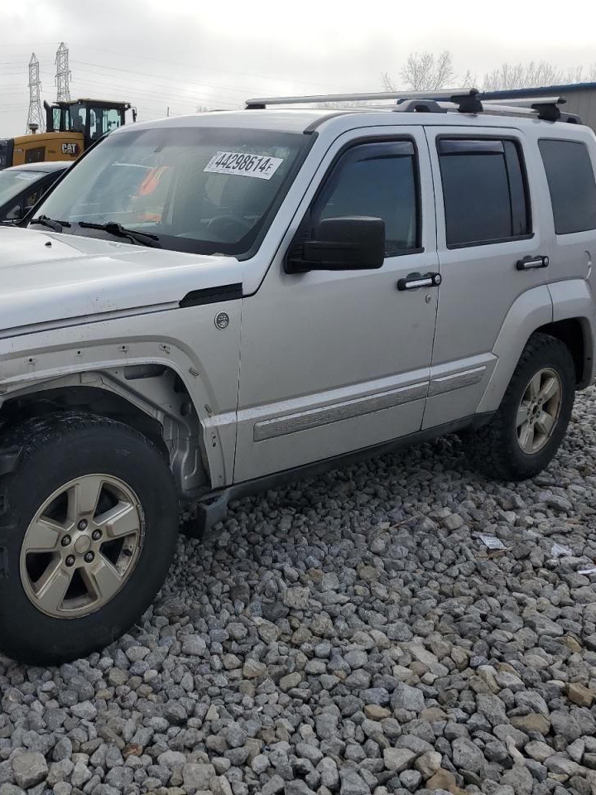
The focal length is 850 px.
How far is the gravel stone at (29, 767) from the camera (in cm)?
261.5
